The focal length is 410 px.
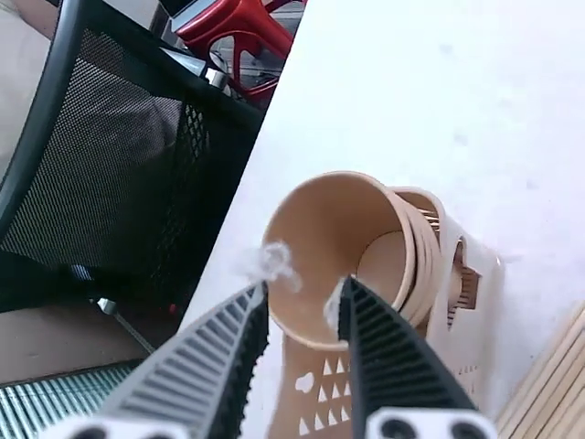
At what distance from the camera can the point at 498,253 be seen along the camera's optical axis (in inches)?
11.19

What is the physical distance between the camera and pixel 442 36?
34.9cm

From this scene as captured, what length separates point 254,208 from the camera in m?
0.436

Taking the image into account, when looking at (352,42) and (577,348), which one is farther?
(352,42)

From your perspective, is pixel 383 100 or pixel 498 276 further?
pixel 383 100

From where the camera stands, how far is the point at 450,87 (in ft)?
1.094

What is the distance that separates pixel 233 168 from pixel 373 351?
0.648m

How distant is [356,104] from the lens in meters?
0.392

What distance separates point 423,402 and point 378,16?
385 mm

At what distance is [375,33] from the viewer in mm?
391

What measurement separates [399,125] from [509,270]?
0.150 meters

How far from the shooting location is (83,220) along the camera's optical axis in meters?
0.610

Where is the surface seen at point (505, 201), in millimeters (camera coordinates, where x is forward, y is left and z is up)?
(287, -153, 10)

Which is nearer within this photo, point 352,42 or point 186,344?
point 186,344

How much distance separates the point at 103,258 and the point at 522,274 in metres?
0.592

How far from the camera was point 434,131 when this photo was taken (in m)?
0.337

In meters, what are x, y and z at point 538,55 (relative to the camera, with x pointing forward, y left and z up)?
(0.297, -0.182, 0.115)
